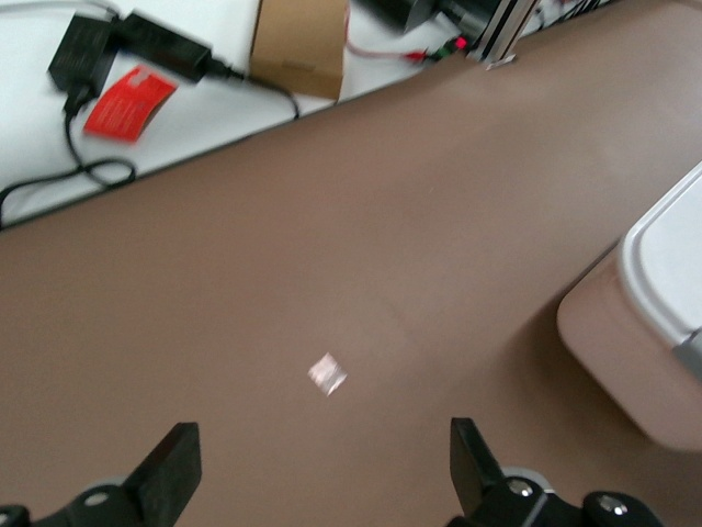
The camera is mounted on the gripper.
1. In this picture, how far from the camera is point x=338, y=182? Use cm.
Around 51.2 cm.
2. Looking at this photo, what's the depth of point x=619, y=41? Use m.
The camera is 0.797 m from point x=619, y=41.
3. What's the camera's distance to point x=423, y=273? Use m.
0.480 m or so.
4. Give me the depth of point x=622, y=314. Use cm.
36.2 cm.
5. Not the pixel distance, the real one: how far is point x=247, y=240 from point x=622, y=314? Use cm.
It comes to 36.3 cm.
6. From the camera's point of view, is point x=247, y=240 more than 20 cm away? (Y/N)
Y
